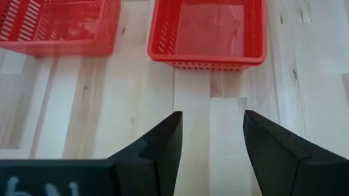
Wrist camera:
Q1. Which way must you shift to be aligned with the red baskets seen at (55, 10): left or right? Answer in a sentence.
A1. For alignment with the red baskets seen at (55, 10), the direction of travel is left.

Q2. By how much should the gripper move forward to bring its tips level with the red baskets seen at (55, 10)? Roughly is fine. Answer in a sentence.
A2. To be level with the red baskets seen at (55, 10), the gripper must still advance 23 centimetres.

